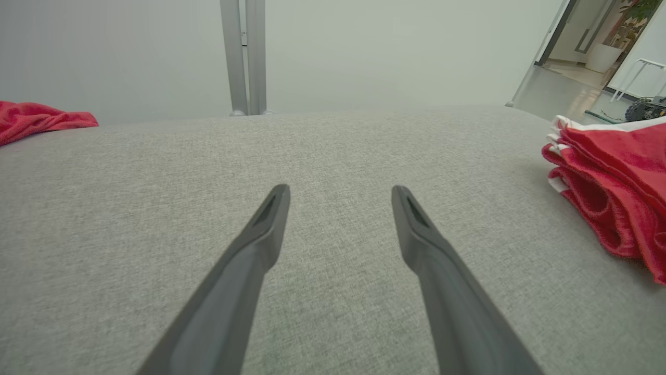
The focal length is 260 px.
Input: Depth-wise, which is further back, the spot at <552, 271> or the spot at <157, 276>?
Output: the spot at <552, 271>
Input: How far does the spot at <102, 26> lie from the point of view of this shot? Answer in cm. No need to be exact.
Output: roughly 42cm
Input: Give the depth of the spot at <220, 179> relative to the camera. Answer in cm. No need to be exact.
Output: roughly 19cm
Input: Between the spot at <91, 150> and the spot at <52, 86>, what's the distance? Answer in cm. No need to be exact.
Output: roughly 40cm
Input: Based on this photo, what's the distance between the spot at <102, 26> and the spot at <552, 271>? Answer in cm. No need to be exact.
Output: roughly 68cm
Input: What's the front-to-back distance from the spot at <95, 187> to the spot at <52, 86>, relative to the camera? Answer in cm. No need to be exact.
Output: roughly 26cm
